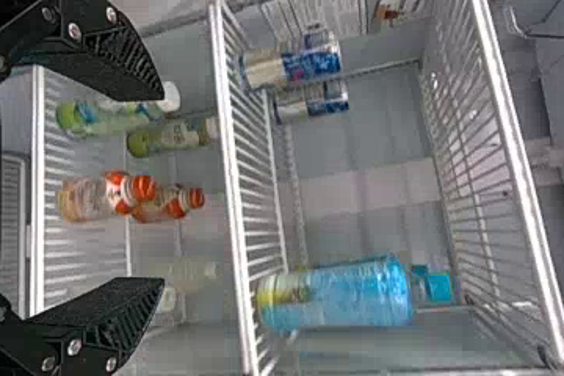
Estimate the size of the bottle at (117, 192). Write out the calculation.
Actual size ≈ 13.8 cm
Endpoints: (56, 204), (155, 186)
Size in pixels = √((155 - 56)² + (204 - 186)²) = 101 px
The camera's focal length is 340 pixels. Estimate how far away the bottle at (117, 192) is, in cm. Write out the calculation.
Distance from the camera = focal length × actual size / size in pixels = 340 × 13.8 / 101 = 46.5 cm
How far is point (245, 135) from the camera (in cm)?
45.8
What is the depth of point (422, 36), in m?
0.58
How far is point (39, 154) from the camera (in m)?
0.46
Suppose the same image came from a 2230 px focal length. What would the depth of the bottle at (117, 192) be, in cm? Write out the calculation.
Distance from the camera = focal length × actual size / size in pixels = 2230 × 13.8 / 101 = 304.7 cm
